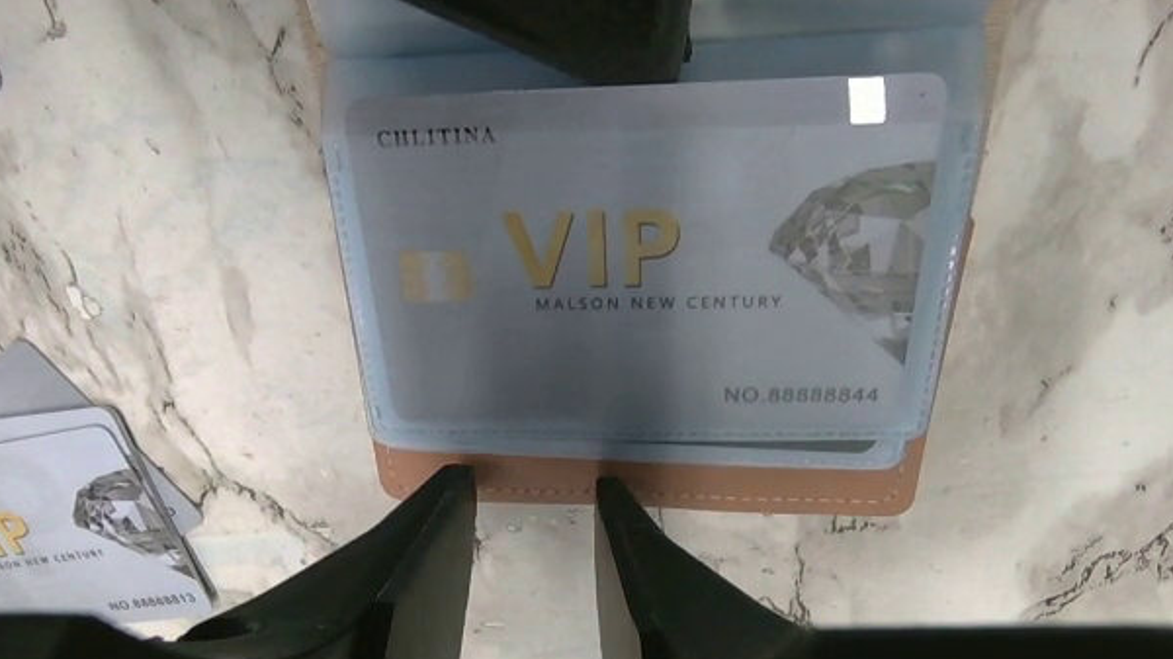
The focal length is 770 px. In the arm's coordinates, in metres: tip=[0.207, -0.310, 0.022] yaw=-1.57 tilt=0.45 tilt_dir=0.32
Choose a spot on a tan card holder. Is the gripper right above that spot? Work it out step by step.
Tan card holder: at (548, 480)
Going straight down, the gripper lands at: (530, 489)
Offset right in the image ≈ 0.004 m
Offset up in the image ≈ 0.003 m
Image right, in the arm's axes = (cos(yaw), sin(yaw)) = (cos(-1.57), sin(-1.57)) = (0.001, -1.000)
Image up, in the arm's axes = (-sin(yaw), cos(yaw)) = (1.000, 0.001)
Move = offset right × image right + offset up × image up = 0.004 × (0.001, -1.000) + 0.003 × (1.000, 0.001) = (0.003, -0.004) m
Target = tip + move = (0.207, -0.310) + (0.003, -0.004) = (0.210, -0.314) m
Distance to move = √(0.003² + (-0.004)²) = 0.005 m
Lined up (within 0.02 m)? 0.005 < 0.02, so yes
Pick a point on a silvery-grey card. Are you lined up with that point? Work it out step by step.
Silvery-grey card: at (665, 263)
Going straight down, the gripper lands at: (530, 489)
Offset right in the image ≈ 0.024 m
Offset up in the image ≈ 0.050 m
Image right, in the arm's axes = (cos(yaw), sin(yaw)) = (cos(-1.57), sin(-1.57)) = (0.001, -1.000)
Image up, in the arm's axes = (-sin(yaw), cos(yaw)) = (1.000, 0.001)
Move = offset right × image right + offset up × image up = 0.024 × (0.001, -1.000) + 0.050 × (1.000, 0.001) = (0.050, -0.024) m
Target = tip + move = (0.207, -0.310) + (0.050, -0.024) = (0.257, -0.334) m
Distance to move = √(0.050² + (-0.024)²) = 0.055 m
Lined up (within 0.02 m)? 0.055 ≥ 0.02, so no
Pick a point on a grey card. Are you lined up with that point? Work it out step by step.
Grey card: at (18, 382)
Going straight down, the gripper lands at: (530, 489)
Offset right in the image ≈ -0.111 m
Offset up in the image ≈ 0.016 m
Image right, in the arm's axes = (cos(yaw), sin(yaw)) = (cos(-1.57), sin(-1.57)) = (0.001, -1.000)
Image up, in the arm's axes = (-sin(yaw), cos(yaw)) = (1.000, 0.001)
Move = offset right × image right + offset up × image up = -0.111 × (0.001, -1.000) + 0.016 × (1.000, 0.001) = (0.016, 0.111) m
Target = tip + move = (0.207, -0.310) + (0.016, 0.111) = (0.223, -0.199) m
Distance to move = √(0.016² + 0.111²) = 0.112 m
Lined up (within 0.02 m)? 0.112 ≥ 0.02, so no
